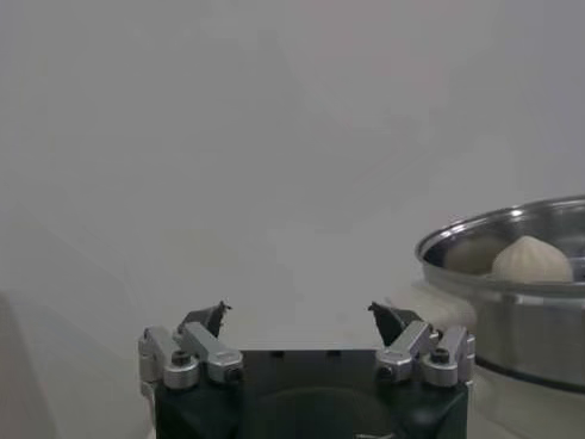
Does the steamer located at (562, 328) fall at a range of less than 60cm from the camera?
yes
Along the camera's optical axis, how much farther is the spot at (325, 172) than the spot at (580, 344)? Roughly is fine.
38cm
The spot at (97, 418) closer than 110cm to the lens?
yes
Could you estimate how far the spot at (162, 232) is from the camera? Roughly is fine.
63cm
How far back from the lens is the spot at (415, 235)? Roughly is fine.
66cm
How far off is the spot at (277, 184) from whoever took this picture? Roughly is fine.
63cm
In this image, is the spot at (4, 125) over 100cm away from the camera?
no
how far between the spot at (580, 344) and the spot at (162, 232)
Roughly is fine.
55cm
